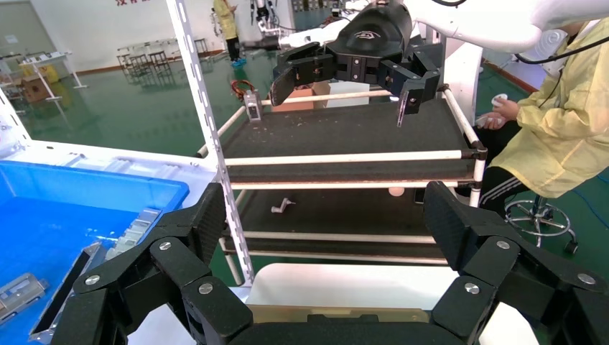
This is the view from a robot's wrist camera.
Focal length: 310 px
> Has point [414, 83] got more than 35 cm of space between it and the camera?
no
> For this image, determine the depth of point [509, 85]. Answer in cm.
442.4 cm
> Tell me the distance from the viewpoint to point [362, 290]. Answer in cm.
73.5 cm
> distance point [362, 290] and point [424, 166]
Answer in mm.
560 mm
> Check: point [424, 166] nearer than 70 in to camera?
yes
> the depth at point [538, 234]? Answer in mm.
1809 mm
